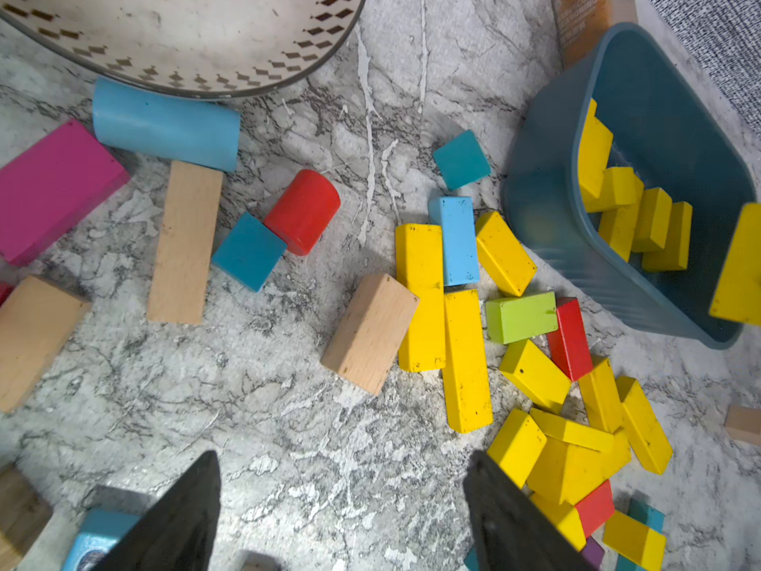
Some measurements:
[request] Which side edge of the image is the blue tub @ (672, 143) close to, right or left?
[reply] Right
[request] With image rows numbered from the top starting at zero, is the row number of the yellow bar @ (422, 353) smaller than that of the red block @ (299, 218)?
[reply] No
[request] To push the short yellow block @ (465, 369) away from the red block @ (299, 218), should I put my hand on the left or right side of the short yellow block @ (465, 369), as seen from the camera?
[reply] Left
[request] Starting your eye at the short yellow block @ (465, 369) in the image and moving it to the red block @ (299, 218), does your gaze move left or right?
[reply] Left
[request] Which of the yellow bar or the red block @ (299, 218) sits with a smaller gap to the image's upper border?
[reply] The red block
